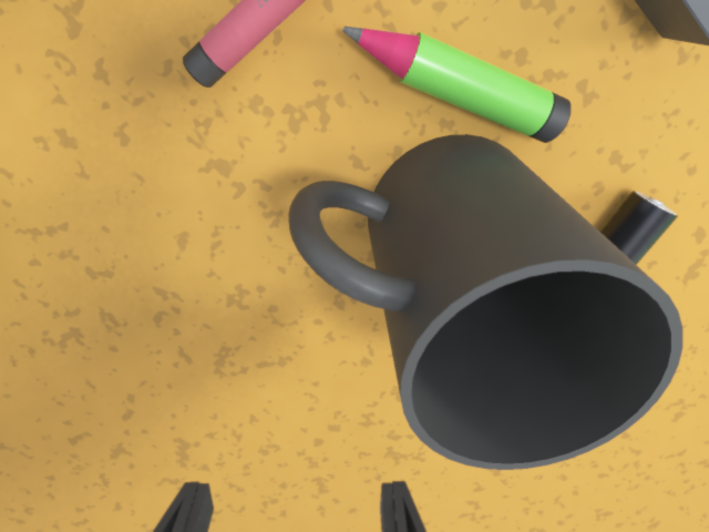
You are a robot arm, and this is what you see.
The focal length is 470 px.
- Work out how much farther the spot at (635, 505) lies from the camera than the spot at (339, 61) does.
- Roughly 16.8 centimetres.
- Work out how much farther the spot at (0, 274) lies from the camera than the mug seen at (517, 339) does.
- Roughly 2.9 centimetres.
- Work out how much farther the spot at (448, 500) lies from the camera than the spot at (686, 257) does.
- Roughly 9.4 centimetres.
